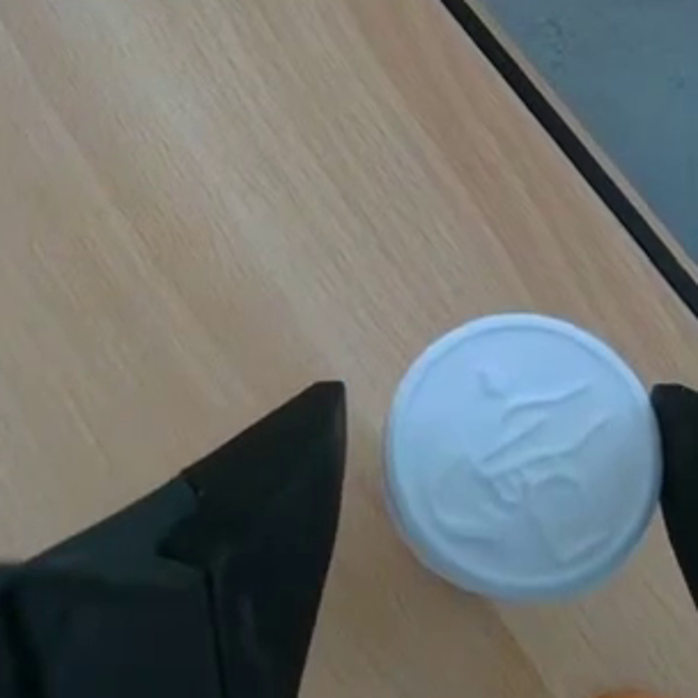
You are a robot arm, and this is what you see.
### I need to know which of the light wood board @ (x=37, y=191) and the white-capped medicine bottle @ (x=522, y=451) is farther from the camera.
The light wood board.

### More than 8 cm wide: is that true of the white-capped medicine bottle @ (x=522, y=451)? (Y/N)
N.

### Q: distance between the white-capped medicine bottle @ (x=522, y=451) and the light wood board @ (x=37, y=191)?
15 cm.

